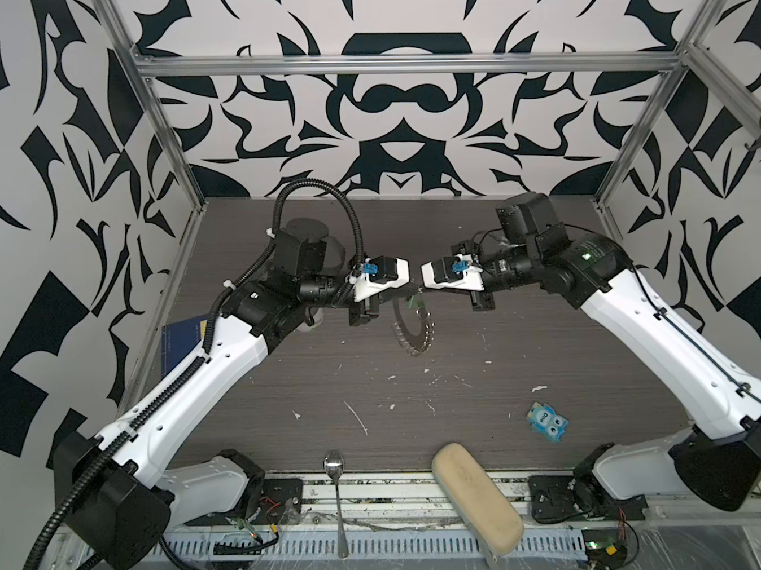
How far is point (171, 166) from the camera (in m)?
1.15
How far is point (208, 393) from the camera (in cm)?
46.5
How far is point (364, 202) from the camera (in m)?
1.23
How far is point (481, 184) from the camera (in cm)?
124.5
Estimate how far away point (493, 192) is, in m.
1.26
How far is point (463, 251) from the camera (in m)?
0.61
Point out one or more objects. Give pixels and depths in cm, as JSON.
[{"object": "blue owl toy", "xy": [543, 417], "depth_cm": 83.3}]
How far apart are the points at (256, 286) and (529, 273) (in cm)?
36.4
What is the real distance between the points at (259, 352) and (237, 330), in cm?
3.6
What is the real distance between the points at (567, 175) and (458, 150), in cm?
33.7
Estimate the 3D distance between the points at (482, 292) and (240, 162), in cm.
84.2
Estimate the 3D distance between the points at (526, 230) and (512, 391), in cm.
47.3
